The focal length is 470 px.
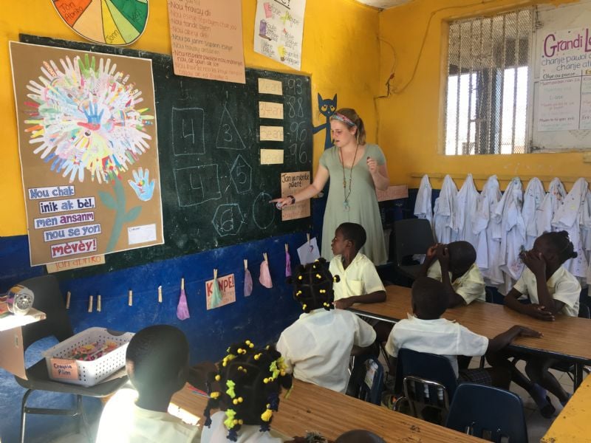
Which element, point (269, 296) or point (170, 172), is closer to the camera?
point (170, 172)

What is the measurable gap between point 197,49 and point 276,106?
2.63ft

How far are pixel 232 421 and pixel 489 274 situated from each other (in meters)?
3.49

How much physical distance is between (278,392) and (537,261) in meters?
1.91

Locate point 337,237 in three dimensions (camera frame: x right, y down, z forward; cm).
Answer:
(26, 10, 288)

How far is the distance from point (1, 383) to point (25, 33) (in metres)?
1.70

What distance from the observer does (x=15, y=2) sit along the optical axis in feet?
7.29

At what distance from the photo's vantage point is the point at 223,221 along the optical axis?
328 cm

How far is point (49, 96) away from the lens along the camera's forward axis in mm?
2340

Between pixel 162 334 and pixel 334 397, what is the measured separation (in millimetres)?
664

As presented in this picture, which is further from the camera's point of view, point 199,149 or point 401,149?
point 401,149

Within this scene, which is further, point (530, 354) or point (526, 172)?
point (526, 172)

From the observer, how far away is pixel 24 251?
2.30 m

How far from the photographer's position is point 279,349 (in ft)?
6.30

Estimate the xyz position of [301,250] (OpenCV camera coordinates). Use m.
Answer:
(0.05, 0.24, 3.91)

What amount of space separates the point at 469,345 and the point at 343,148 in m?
1.91

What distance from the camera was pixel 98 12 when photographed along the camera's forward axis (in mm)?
2488

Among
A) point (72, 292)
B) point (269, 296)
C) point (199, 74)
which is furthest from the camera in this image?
point (269, 296)

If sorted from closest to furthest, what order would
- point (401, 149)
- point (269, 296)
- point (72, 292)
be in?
point (72, 292), point (269, 296), point (401, 149)

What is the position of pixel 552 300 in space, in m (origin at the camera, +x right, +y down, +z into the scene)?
(1.35, 0.42, 2.46)

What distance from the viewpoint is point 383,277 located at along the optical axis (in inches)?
183

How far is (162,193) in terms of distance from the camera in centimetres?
288

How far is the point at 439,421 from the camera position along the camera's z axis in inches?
81.5
